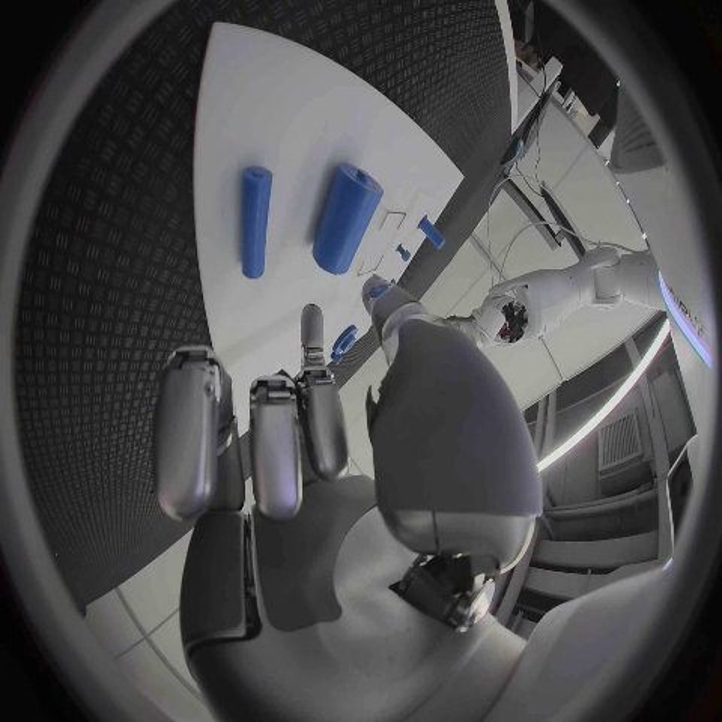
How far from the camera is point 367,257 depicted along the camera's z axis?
7.91 inches

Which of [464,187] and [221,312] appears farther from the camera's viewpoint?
[464,187]

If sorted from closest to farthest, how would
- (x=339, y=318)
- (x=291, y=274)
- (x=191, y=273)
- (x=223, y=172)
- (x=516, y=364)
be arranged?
1. (x=223, y=172)
2. (x=191, y=273)
3. (x=291, y=274)
4. (x=339, y=318)
5. (x=516, y=364)

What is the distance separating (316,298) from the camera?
0.215m

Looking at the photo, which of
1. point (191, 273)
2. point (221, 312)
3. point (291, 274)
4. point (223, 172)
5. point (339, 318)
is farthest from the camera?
point (339, 318)

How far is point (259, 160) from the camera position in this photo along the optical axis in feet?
0.245

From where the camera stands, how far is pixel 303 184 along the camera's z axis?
0.104 m

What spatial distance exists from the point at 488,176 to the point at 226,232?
63.2 cm

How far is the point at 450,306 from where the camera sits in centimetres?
143.7

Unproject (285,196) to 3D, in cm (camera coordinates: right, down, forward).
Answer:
(-4.2, -7.8, 10.1)

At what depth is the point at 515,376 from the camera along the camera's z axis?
4.075 ft

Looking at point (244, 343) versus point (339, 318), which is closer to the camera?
point (244, 343)

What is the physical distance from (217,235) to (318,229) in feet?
0.230

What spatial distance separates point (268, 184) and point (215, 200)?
28 millimetres

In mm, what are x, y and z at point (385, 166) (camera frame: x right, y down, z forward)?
(25, -129, 138)

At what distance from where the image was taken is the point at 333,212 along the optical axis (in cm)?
11.7

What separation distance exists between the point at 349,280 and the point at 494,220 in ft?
4.477

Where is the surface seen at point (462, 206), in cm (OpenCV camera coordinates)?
(27.6, -31.7, 42.2)

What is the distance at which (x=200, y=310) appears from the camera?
0.368ft

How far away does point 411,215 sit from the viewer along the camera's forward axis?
23.0cm

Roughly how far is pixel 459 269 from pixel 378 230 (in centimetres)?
142.2

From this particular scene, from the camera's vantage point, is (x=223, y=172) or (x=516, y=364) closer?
(x=223, y=172)

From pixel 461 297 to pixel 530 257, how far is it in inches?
21.93
